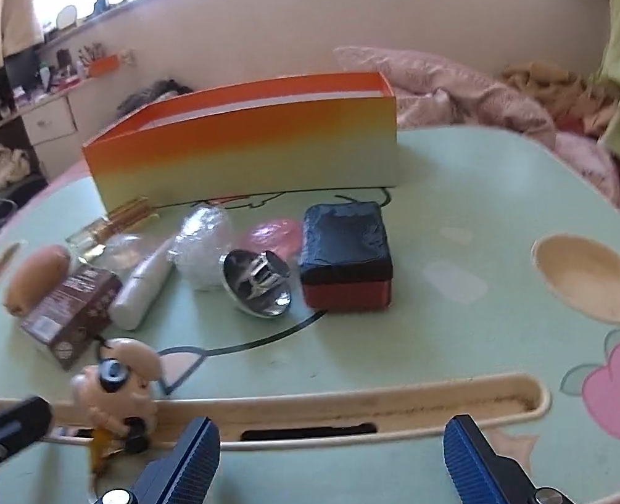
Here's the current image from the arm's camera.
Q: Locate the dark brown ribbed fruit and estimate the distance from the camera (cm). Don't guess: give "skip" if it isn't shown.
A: skip
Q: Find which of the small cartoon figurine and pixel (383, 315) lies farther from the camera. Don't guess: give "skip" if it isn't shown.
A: pixel (383, 315)
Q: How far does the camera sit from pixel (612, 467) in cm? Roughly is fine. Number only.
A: 9
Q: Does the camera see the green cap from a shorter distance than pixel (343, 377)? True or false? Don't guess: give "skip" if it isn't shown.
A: skip
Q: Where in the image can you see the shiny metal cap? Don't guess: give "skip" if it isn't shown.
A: (257, 283)
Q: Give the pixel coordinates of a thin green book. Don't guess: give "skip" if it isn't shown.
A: skip
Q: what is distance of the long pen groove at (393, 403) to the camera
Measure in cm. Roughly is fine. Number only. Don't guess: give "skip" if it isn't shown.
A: 13
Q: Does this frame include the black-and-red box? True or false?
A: true
